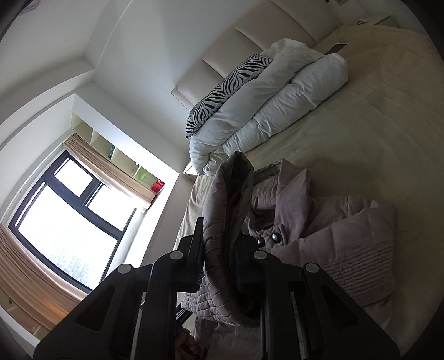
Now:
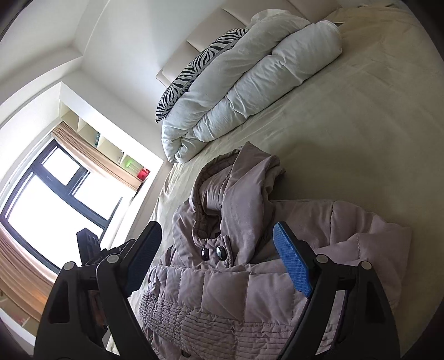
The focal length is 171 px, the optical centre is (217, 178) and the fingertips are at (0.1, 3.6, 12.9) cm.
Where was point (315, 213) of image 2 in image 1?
[338, 201]
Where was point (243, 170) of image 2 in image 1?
[288, 179]
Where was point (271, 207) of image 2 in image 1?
[311, 201]
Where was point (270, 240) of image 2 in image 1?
[313, 220]
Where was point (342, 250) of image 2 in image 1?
[357, 216]
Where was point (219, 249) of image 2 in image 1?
[275, 235]
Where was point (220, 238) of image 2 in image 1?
[275, 227]
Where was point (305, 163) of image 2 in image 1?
[326, 173]
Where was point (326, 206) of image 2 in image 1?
[344, 197]
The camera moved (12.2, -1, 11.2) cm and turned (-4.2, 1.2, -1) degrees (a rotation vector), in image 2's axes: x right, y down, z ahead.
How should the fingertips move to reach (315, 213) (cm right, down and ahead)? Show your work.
Match in image 1: (338, 201)
Lens distortion: too large to triangulate
Depth by eye ~ 17.9 cm
Right of the camera ~ 11.9 cm
Down from the camera ~ 4.2 cm
Offset = (right, down, depth) - fingertips = (11.9, 4.2, 17.9) - (0.1, 3.6, 12.9) = (11.8, 0.6, 5.0) cm
Is that point where the fingertips would close? no
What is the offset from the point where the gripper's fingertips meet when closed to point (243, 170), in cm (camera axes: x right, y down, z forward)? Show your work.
Match in image 1: (288, 179)
Lens distortion: too large to triangulate
Depth by eye ~ 29.3 cm
Right of the camera = (x - centre x) * depth / focal length = (243 - 217) * 29.3 / 171 = 4.5 cm
Down from the camera = (y - centre y) * depth / focal length = (170 - 178) * 29.3 / 171 = -1.4 cm
Offset = (right, down, depth) - fingertips = (4.5, -1.4, 29.3) - (0.1, 3.6, 12.9) = (4.4, -5.0, 16.4) cm
Is that point where the fingertips would close? no
